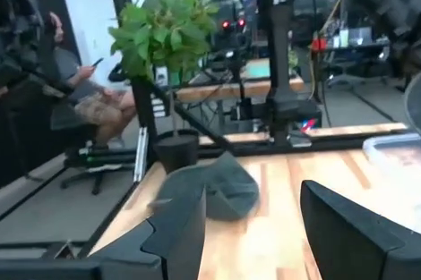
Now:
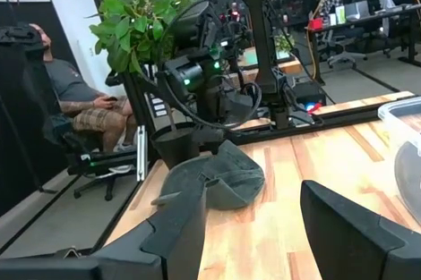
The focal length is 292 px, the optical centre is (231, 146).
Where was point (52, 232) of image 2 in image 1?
[34, 220]
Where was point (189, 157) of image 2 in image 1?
[187, 164]
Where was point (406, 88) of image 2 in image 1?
[400, 118]
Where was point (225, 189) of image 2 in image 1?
[221, 200]
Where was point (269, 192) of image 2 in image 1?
[262, 207]
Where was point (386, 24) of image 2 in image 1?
[386, 53]
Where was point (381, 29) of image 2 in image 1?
[380, 56]
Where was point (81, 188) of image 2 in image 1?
[69, 179]
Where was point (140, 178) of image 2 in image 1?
[136, 179]
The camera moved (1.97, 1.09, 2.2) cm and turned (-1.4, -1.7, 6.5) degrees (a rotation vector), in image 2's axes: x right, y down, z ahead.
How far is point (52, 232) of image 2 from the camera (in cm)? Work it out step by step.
Same point in image 1: (34, 220)
Lens distortion: small
Without the rotation = (34, 220) rotated by (1.4, 1.7, -6.5) degrees = (57, 232)
Shift in x = 57 - 52 = 5 px, too small to triangulate
Depth by eye ≈ 206.7 cm
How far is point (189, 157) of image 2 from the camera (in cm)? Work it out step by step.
Same point in image 1: (187, 164)
Lens distortion: small
Without the rotation = (187, 164) rotated by (1.4, 1.7, -6.5) degrees = (198, 161)
Shift in x = 198 - 189 = 9 px, too small to triangulate
Depth by eye ≈ 69.9 cm
